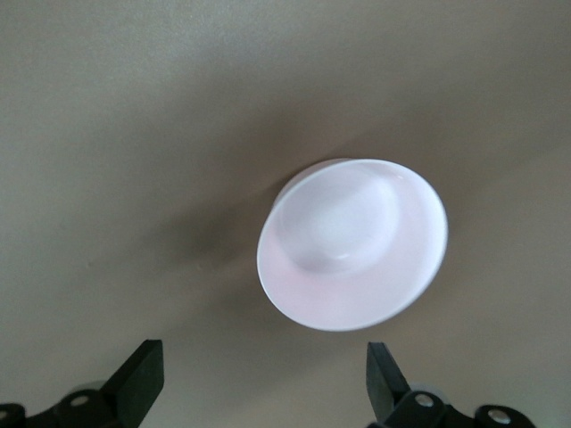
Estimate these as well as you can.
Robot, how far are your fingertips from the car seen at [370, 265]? I can't see the car here.
